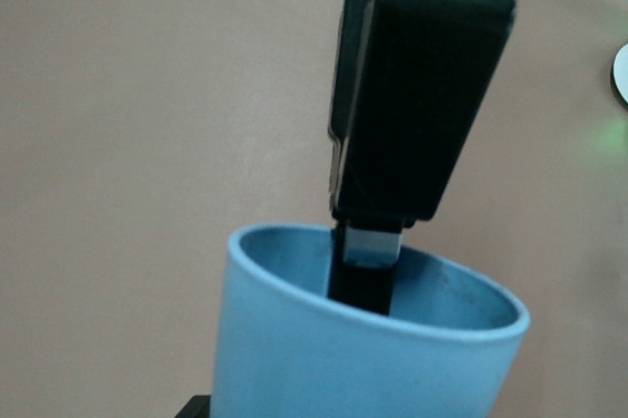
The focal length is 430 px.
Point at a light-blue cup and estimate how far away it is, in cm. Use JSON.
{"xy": [348, 410], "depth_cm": 9.2}
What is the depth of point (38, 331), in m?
0.50
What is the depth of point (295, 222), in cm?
57.3
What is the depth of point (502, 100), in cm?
66.7
